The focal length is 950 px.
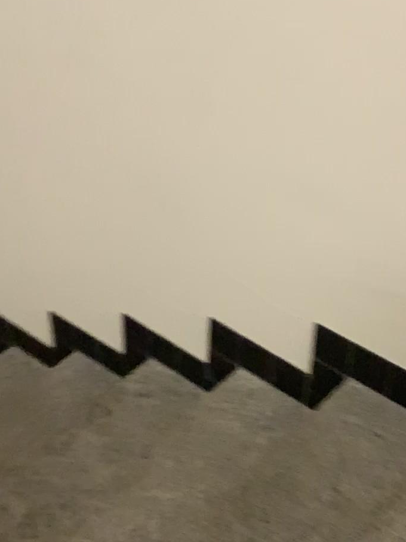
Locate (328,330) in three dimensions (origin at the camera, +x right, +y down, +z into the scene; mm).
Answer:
(268, 127, 2024)

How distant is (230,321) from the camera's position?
223 cm

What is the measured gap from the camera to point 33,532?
2.00 meters

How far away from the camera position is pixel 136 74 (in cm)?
205

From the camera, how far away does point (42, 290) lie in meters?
2.73

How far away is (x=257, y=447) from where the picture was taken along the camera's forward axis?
6.67 feet

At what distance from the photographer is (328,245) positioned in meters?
1.91

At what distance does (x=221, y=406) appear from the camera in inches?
87.8

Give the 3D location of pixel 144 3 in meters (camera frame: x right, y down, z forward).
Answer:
(-0.11, -0.53, 1.93)

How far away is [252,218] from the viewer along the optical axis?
6.63 ft

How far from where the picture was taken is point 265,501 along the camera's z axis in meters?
1.80
